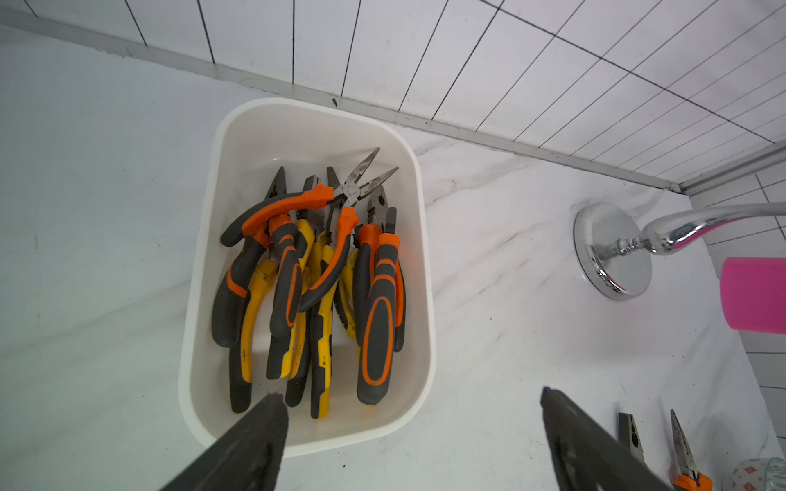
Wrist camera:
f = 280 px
Question: If the gripper's shell got scuffed by the orange-and-black handle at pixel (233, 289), which side, left or right in the camera's view, would the scuff least likely be on?
Answer: right

Question: Scanning sideways across the image, starting from which edge, left or right, would the orange-and-black handle turn up sooner?
Answer: left

